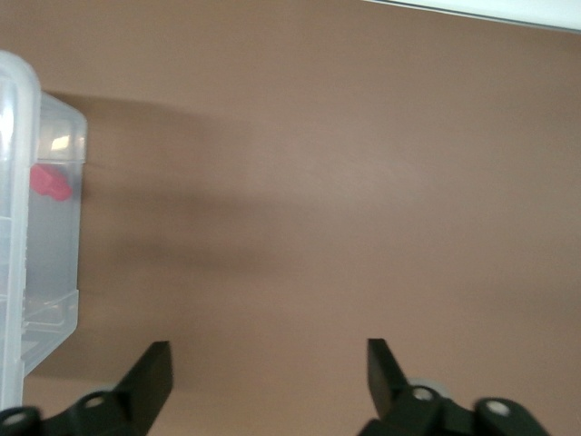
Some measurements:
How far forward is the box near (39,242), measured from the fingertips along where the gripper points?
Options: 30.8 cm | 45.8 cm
30.8 cm
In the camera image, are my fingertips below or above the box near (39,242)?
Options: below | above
below
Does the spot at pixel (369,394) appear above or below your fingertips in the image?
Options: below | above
below
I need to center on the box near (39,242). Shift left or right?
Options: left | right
left
